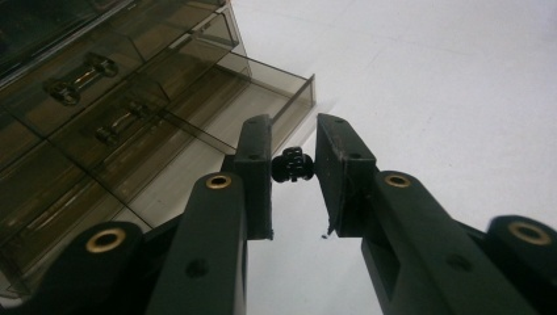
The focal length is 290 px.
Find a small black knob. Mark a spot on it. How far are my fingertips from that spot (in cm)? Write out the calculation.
Where the fingertips would meet: at (291, 145), depth: about 10.8 cm
Small black knob: at (293, 164), depth: about 9.9 cm
Ahead = object depth - fingertip depth = 9.9 - 10.8 = -0.9 cm
Right of the fingertips: about 0.0 cm
Down from the fingertips: about 0.7 cm
Total distance = sqrt(ahead^2 + right^2 + down^2) = sqrt((-0.9)^2 + 0.0^2 + 0.7^2) = 1.1 cm
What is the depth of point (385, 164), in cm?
19.2
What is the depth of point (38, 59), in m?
0.140
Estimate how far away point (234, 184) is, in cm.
7.6
